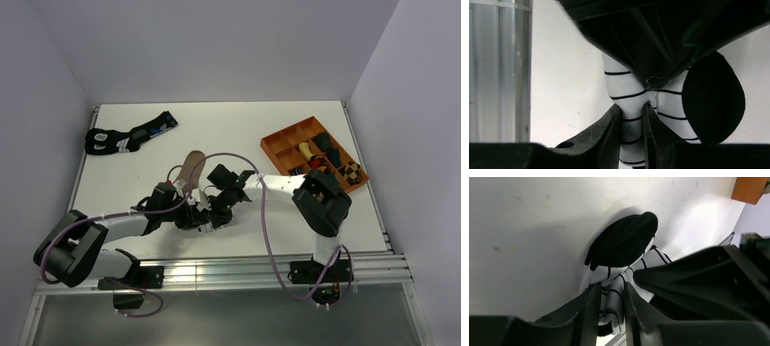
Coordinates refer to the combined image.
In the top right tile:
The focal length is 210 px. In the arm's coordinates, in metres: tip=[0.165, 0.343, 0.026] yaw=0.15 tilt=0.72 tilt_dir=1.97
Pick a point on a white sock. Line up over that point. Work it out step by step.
White sock: at (625, 95)
Spot straight below the gripper: (632, 107)
Offset right in the picture ≈ 0.001 m
Offset up in the picture ≈ 0.014 m
Picture right, in the arm's axes = (cos(yaw), sin(yaw)) = (cos(0.15), sin(0.15)) = (0.989, 0.149)
Picture up, in the arm's axes = (-sin(yaw), cos(yaw)) = (-0.149, 0.989)
Move = offset right * picture right + offset up * picture up = 0.001 * (0.989, 0.149) + 0.014 * (-0.149, 0.989) = (-0.001, 0.014) m
Target = tip + move = (0.165, 0.343) + (-0.001, 0.014) = (0.164, 0.357) m
Distance to move = sqrt((-0.001)^2 + 0.014^2) = 0.014 m
Lined up before the move (within 0.02 m)? 0.014 < 0.02, so yes
